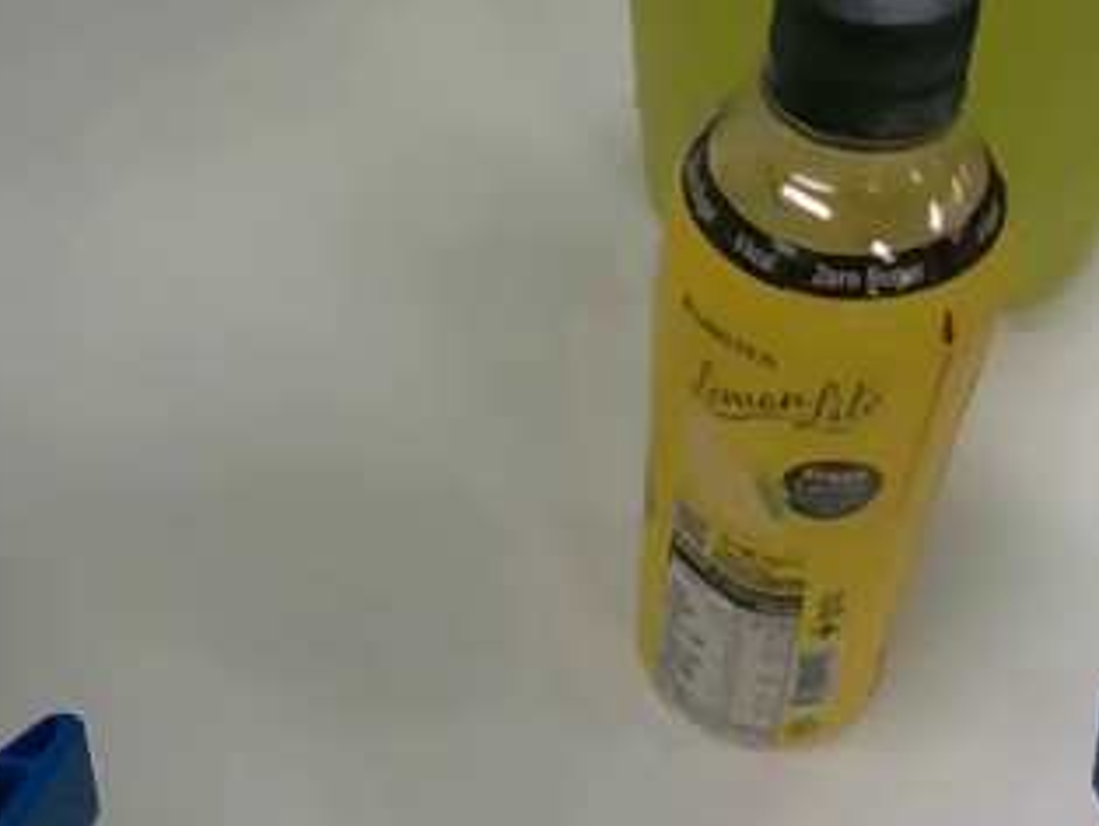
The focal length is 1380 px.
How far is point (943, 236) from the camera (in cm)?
22.0
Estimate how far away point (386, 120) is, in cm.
49.4
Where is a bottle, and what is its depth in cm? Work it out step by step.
Pixel: (827, 288)
Endpoints: (660, 309), (986, 352)
Size in pixels = √((986 − 660)² + (352 − 309)²) = 329 px
True size ≈ 5.7 cm
Depth = focal length × true size / size in pixels = 1380 × 5.7 / 329 = 23.9 cm
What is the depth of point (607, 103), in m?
0.500
